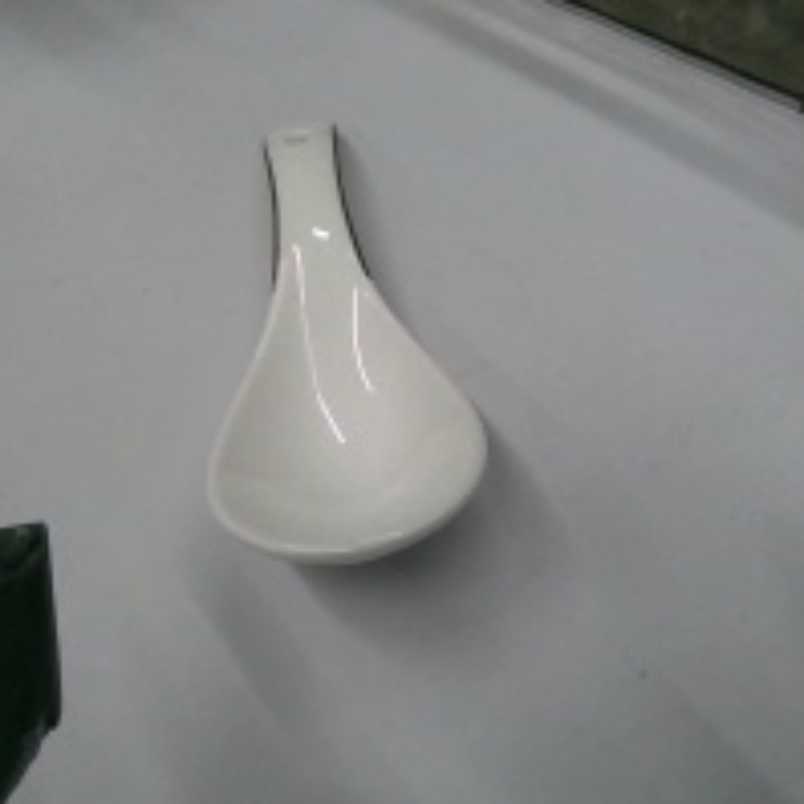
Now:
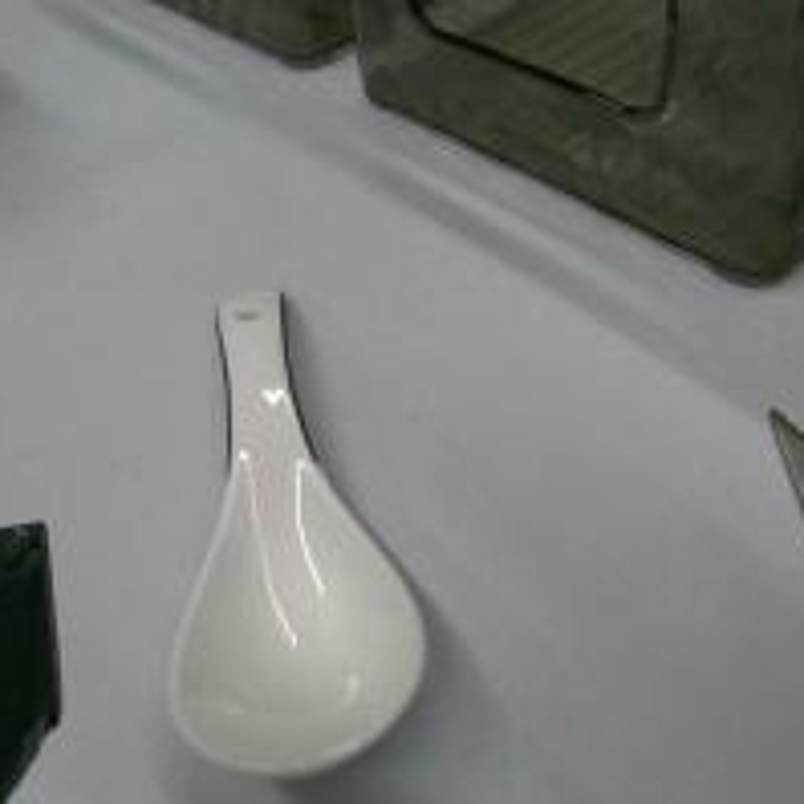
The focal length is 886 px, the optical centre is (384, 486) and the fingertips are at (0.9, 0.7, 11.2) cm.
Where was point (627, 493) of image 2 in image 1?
[703, 322]
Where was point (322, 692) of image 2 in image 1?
[369, 486]
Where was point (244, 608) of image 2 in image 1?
[289, 407]
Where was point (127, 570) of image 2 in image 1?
[164, 385]
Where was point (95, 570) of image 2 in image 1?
[129, 390]
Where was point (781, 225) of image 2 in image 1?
out of view
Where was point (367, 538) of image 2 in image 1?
[424, 354]
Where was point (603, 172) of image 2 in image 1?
[681, 11]
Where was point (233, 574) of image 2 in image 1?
[279, 377]
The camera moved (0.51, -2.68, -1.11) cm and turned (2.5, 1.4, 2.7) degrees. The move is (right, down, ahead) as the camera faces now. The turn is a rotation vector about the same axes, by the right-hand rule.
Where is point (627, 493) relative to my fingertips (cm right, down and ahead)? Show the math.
Same point in image 1: (703, 322)
Lens distortion: small
With the camera's turn undone = (703, 322) rotated by (-2.5, -1.4, -2.7) degrees = (669, 349)
Parallax in y = 349 − 493 = -144 px
Pixels from centre = 349 − 486 = -137 px
Depth = (focal length × move down − pixels from centre × move ahead) ÷ parallax = (886 × (-2.68) − (-137) × (-1.11)) ÷ (-144) = (-2374.48 − 152.07) ÷ (-144) = -2526.55 ÷ (-144) = 17.5 cm
Right of the camera = (x − centre x) × depth ÷ focal length = (627 − 384) × 17.5 ÷ 886 = 4.8 cm
Down from the camera = (y − centre y) × depth ÷ focal length = (493 − 486) × 17.5 ÷ 886 = 0.1 cm
Offset = (right, down, depth) − fingertips = (4.8, 0.1, 17.5) − (0.9, 0.7, 11.2) = (3.9, -0.6, 6.3) cm
Would closing now pinch that exact spot? no
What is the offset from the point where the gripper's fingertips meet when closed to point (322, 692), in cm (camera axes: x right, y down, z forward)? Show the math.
Same point in image 1: (369, 486)
Lens distortion: small
With the camera's turn undone = (369, 486) rotated by (-2.5, -1.4, -2.7) degrees = (348, 526)
Parallax in y = 526 − 692 = -166 px
Pixels from centre = 526 − 486 = 40 px
Depth = (focal length × move down − pixels from centre × move ahead) ÷ parallax = (886 × (-2.68) − 40 × (-1.11)) ÷ (-166) = (-2374.48 − (-44.4)) ÷ (-166) = -2330.08 ÷ (-166) = 14.0 cm
Right of the camera = (x − centre x) × depth ÷ focal length = (322 − 384) × 14.0 ÷ 886 = -1.0 cm
Down from the camera = (y − centre y) × depth ÷ focal length = (692 − 486) × 14.0 ÷ 886 = 3.3 cm
Offset = (right, down, depth) − fingertips = (-1.0, 3.3, 14.0) − (0.9, 0.7, 11.2) = (-1.9, 2.6, 2.8) cm
Would closing now pinch that exact spot? no
